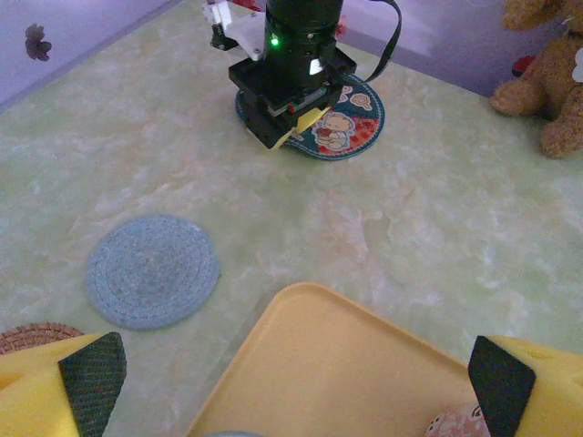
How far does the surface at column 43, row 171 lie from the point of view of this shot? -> 35.3 centimetres
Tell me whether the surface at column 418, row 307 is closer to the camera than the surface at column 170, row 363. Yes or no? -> no
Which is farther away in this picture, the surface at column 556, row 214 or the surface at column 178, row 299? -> the surface at column 556, row 214
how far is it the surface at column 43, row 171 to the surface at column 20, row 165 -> 2.5 centimetres
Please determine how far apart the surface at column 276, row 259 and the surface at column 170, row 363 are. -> 11.8 centimetres
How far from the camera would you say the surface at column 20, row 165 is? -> 35.5 centimetres
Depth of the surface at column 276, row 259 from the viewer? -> 32.1 centimetres
